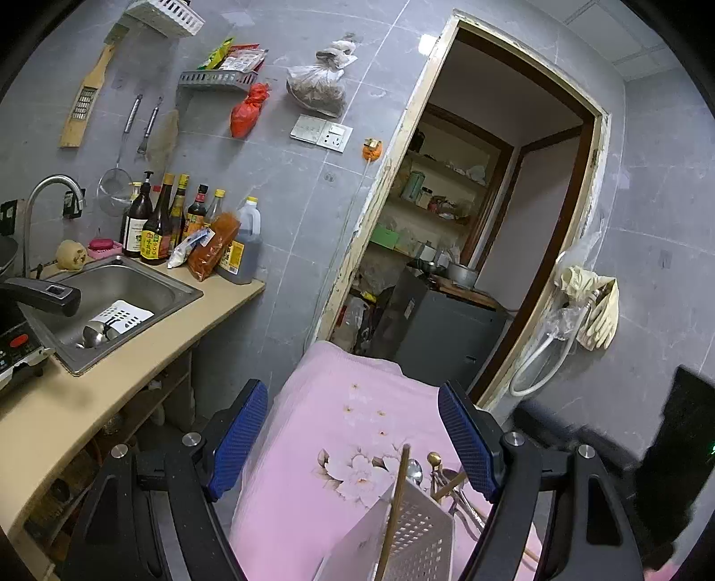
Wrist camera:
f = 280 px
<question>What's the as-the-crow-flies distance from the surface at (195, 125) to the surface at (363, 321)? Answer in m. Leave out the unit.</question>
<answer>1.52</answer>
<question>From this vantage point, how far off is the surface at (349, 185)? Answer in m. Leave out the unit.</question>
<answer>0.74</answer>
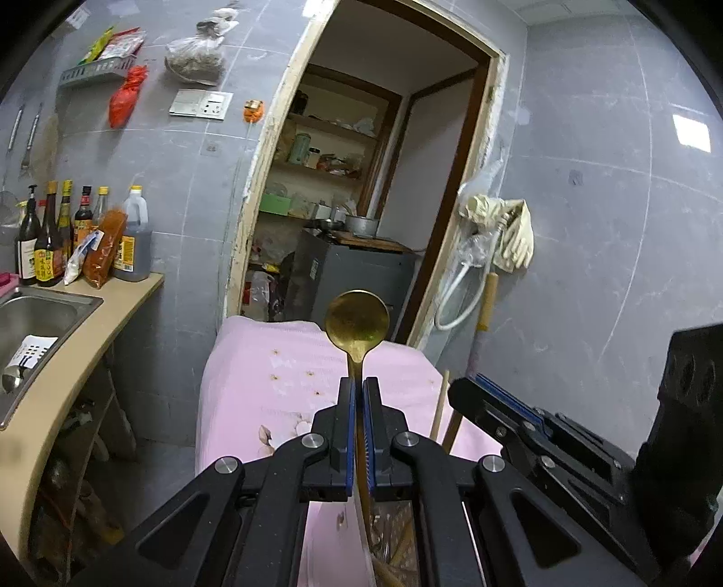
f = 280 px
<question>What's the as-the-crow-flies distance from the surface at (346, 184) to the surface at (260, 103)? Answer in m. Leave out the unit.</question>
<answer>1.56</answer>
<question>From this vantage point, how far off is the surface at (378, 177)? Answer in m. Leave out the unit.</question>
<answer>1.91</answer>
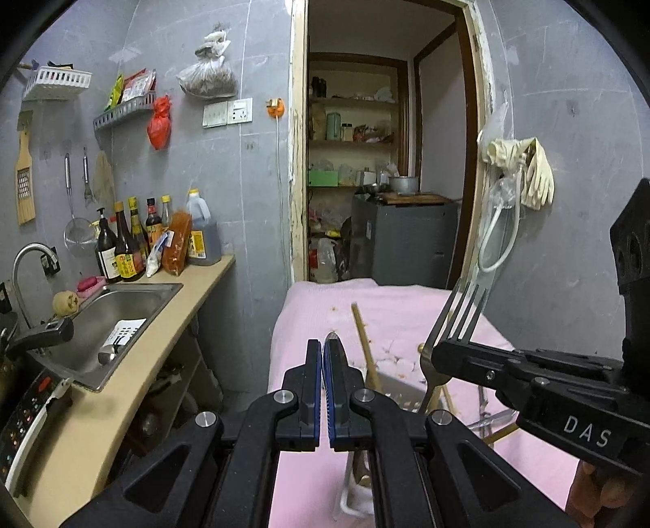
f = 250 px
<question>What's the as-the-crow-flies distance from the surface at (183, 129) to the surface at (158, 348)? Answer in m. Leave out the unit.</question>
<answer>0.71</answer>
<question>From this vantage point, how far off is the surface at (326, 352)? Answer in m. Leave out the unit.</question>
<answer>0.12</answer>
